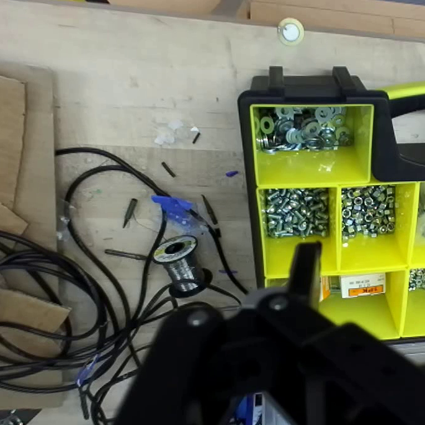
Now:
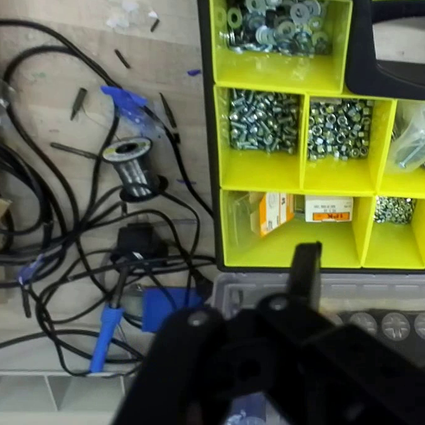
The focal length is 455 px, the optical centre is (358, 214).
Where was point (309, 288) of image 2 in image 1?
on the gripper
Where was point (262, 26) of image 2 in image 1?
[291, 129]
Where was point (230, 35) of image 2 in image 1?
[264, 140]
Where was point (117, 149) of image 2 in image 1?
[166, 250]
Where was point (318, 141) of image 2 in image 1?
[348, 222]
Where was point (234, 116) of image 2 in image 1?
[270, 209]
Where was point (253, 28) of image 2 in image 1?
[283, 131]
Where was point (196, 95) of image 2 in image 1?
[235, 193]
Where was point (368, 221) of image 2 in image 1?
[402, 293]
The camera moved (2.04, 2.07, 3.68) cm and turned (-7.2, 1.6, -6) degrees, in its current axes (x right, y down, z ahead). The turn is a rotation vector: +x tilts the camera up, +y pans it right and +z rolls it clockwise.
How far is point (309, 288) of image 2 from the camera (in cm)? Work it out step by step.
Same point in image 1: it moves with the camera, so can't triangulate
Depth by eye: about 12.6 cm
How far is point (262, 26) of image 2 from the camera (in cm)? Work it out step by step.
Same point in image 1: (291, 129)
Lens distortion: small
With the camera's turn undone = (291, 129) rotated by (7.2, -1.6, 6) degrees = (288, 60)
Parallax in y = 60 - 26 = 34 px
Pixels from centre = 60 - 214 = -154 px
Depth = (focal length * move down - pixels from centre * move ahead) / parallax = (455 * 2.07 - (-154) * 3.68) / 34 = (941.85 - (-566.72)) / 34 = 1508.57 / 34 = 44.4 cm
